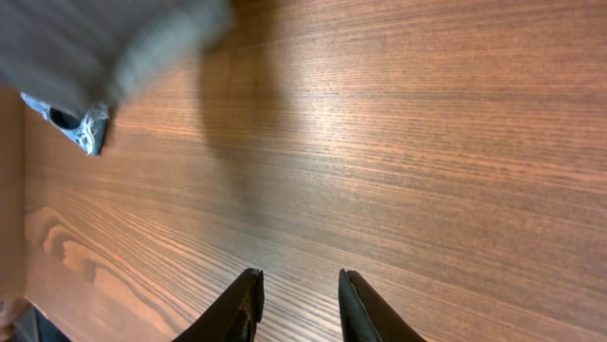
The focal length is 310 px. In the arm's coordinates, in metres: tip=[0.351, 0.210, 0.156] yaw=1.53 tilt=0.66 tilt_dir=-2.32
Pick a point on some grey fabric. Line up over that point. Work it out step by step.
Grey fabric: pixel (85, 50)
Going straight down, the gripper lands at: (411, 212)
Gap right in the image ≈ -0.194 m
Gap up in the image ≈ 0.115 m
Image right, in the arm's axes = (cos(yaw), sin(yaw)) = (cos(1.53), sin(1.53)) = (0.041, 0.999)
Image up, in the arm's axes = (-sin(yaw), cos(yaw)) = (-0.999, 0.041)
Move = gap right * image right + gap up * image up = -0.194 * (0.041, 0.999) + 0.115 * (-0.999, 0.041) = (-0.123, -0.189) m
Target = tip + move = (0.351, 0.210) + (-0.123, -0.189) = (0.228, 0.021) m
Length of the move = sqrt((-0.123)^2 + (-0.189)^2) = 0.225 m
Already lined up (within 0.02 m)? 0.225 >= 0.02, so no
